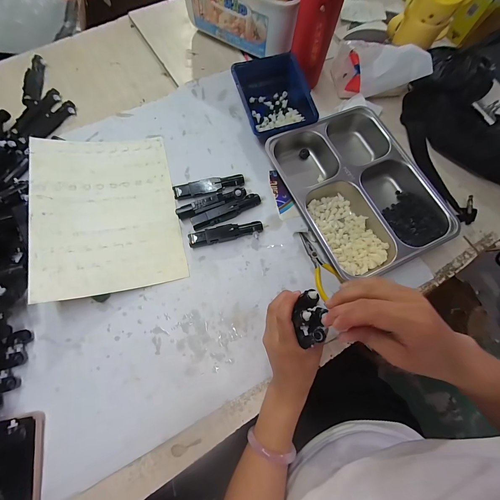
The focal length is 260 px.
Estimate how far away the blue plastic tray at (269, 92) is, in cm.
46.1
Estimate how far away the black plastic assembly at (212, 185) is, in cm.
43.8
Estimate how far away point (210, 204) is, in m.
0.419
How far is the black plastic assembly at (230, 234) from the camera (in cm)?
41.7
